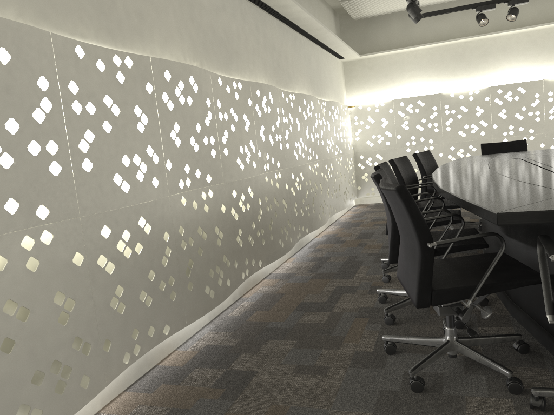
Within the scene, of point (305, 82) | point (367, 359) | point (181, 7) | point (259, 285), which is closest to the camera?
point (367, 359)

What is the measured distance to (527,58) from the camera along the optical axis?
5.97 meters

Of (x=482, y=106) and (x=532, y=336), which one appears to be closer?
(x=532, y=336)

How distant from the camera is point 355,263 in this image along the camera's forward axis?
11.9 ft

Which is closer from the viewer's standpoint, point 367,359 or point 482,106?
point 367,359

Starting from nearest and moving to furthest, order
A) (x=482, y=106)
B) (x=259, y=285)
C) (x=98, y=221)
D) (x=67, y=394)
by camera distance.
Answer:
(x=67, y=394), (x=98, y=221), (x=259, y=285), (x=482, y=106)

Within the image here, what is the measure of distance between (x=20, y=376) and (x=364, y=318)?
5.35ft

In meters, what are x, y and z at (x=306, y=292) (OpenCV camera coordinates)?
(0.19, 0.54, 3.05)

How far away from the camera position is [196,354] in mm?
2281

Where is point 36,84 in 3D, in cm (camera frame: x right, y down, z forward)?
(-79, -41, 158)

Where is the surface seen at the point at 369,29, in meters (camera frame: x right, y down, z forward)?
(1.27, -2.42, 6.55)

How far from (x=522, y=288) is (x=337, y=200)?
3.54 meters

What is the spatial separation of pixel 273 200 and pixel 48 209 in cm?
215

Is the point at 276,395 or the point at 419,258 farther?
the point at 276,395

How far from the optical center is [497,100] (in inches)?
242

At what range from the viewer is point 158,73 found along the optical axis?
7.43ft

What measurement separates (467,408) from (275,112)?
266 cm

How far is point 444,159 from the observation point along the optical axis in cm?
634

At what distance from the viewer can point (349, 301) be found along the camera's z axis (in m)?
2.79

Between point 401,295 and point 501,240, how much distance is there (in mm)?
1060

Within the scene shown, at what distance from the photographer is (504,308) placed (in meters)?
2.43

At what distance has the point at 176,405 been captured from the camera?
1.83 m

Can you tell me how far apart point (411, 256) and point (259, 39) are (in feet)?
8.30
